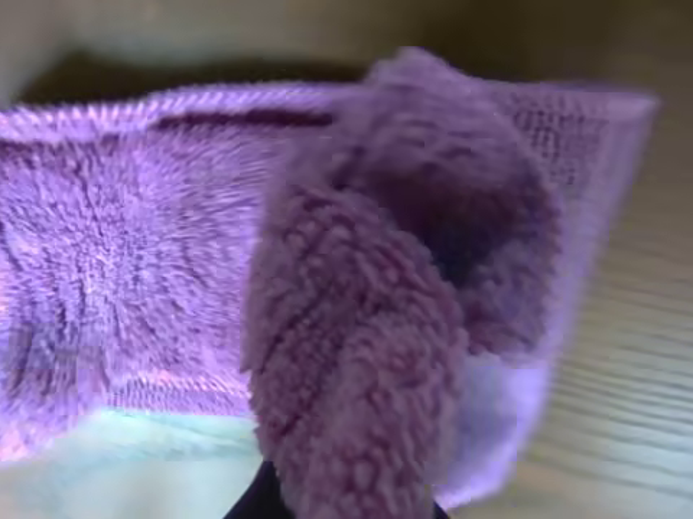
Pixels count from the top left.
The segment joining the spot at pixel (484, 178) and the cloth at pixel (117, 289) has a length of 0.102 meters.
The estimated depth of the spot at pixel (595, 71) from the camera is 0.123 meters.
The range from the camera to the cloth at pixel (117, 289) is 0.129 meters.
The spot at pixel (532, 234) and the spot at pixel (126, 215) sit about 0.105 meters from each other.
